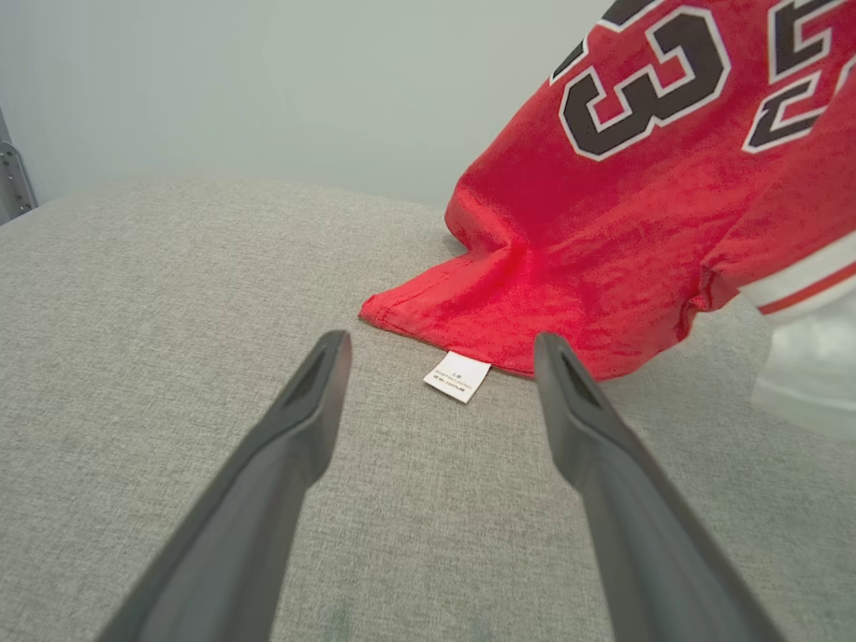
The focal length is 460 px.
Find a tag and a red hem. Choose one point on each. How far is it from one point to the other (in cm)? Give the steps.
Tag: pixel (457, 375), depth ≈ 24.7 cm
Red hem: pixel (541, 310), depth ≈ 27.1 cm
Gap in the image plane ≈ 6.2 cm
Depth gap = 27.1 - 24.7 = 2.4 cm
Total distance = √(gap in the image plane² + depth gap²) = √(6.2² + 2.4²) = 6.6 cm
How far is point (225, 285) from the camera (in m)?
0.285
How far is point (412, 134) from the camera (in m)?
0.690
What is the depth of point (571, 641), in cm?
15.9
